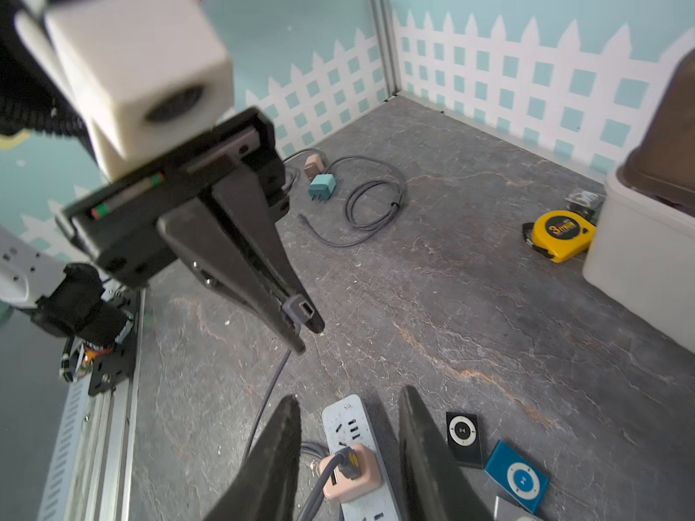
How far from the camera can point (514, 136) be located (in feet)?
1.773

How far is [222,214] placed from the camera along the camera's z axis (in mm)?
134

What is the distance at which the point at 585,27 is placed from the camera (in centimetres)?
36.6

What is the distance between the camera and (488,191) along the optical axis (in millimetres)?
453

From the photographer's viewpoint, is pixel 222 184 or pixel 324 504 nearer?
pixel 222 184

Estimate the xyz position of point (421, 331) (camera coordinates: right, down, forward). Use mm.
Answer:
(88, 79, 356)

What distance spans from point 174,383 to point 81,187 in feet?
1.651

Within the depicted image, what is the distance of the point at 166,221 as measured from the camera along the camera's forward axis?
11.8 centimetres

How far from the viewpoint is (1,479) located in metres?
0.412

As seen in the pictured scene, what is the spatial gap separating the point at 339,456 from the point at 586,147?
1.699 ft

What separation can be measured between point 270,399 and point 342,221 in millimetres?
286

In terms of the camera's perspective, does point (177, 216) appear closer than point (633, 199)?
Yes

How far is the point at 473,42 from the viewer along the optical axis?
51.8 cm

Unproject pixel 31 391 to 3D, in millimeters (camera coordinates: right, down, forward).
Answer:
(-546, 211, 499)

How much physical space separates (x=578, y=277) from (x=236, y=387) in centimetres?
43.4

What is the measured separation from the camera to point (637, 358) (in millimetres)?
279

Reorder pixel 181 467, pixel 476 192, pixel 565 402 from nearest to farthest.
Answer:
pixel 565 402 < pixel 181 467 < pixel 476 192

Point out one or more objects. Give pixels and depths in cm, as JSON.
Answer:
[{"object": "pink charger", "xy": [368, 475], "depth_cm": 22.8}, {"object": "yellow tape measure", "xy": [562, 235], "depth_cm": 34.5}, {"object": "beige charger", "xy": [314, 164], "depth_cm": 58.9}]
